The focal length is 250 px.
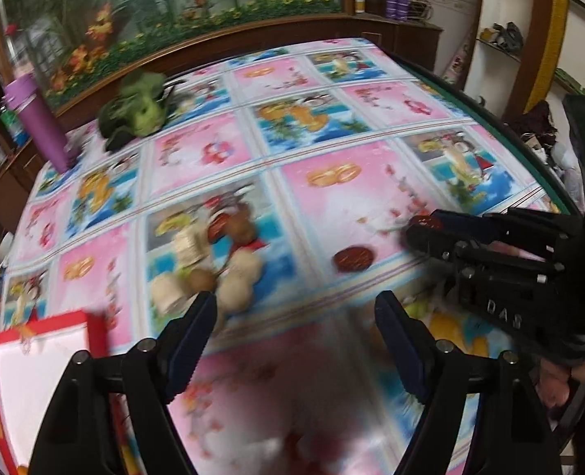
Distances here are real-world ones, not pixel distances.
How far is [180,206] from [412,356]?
0.229 metres

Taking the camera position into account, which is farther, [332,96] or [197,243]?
[332,96]

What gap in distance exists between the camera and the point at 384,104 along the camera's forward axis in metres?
0.308

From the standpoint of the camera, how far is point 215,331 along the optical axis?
16.1 cm

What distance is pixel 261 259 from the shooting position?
7.01 inches

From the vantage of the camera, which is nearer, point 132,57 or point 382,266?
point 382,266

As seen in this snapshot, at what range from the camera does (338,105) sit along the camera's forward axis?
30.9 centimetres

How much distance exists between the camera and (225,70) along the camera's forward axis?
1.299 feet

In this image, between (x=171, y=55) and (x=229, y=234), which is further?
(x=171, y=55)

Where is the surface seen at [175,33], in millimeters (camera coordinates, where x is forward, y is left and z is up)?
(789, 550, 946)

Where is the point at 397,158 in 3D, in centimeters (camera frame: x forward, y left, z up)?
(24.2, -11.2, 8.3)

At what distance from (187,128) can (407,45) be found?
1.417 m

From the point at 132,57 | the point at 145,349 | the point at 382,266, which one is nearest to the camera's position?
the point at 145,349

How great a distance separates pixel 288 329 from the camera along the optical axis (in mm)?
162

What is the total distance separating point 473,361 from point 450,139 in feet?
0.965

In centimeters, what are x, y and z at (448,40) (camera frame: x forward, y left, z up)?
(96.0, -96.6, 120.9)

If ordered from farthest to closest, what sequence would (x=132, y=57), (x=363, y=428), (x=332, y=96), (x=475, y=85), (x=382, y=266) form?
(x=475, y=85) → (x=132, y=57) → (x=332, y=96) → (x=382, y=266) → (x=363, y=428)

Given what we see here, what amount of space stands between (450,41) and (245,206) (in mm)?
1712

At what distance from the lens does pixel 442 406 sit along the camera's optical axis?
46 millimetres

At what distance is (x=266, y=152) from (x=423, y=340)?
0.778ft

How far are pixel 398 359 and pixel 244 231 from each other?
0.139m

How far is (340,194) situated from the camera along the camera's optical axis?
22.1 cm

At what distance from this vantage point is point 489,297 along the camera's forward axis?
0.265 ft
